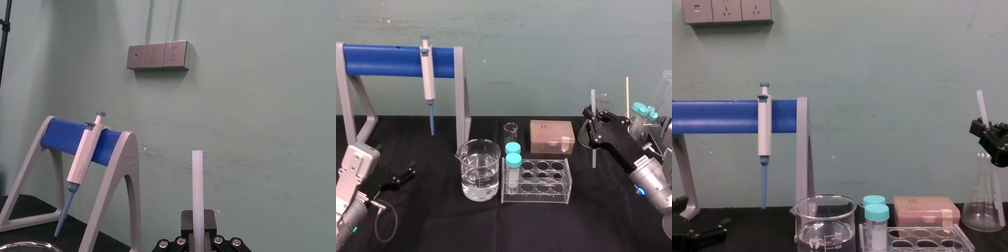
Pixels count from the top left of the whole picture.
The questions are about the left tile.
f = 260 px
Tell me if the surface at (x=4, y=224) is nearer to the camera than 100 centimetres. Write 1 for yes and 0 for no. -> 1
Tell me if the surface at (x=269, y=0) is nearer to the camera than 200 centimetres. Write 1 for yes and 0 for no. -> 1
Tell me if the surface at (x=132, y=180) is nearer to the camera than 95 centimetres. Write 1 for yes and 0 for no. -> 1
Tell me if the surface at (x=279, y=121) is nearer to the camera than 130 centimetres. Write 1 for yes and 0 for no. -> 1
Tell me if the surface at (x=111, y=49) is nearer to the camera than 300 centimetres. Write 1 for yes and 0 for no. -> 1
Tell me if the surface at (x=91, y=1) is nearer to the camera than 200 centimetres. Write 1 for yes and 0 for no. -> 1
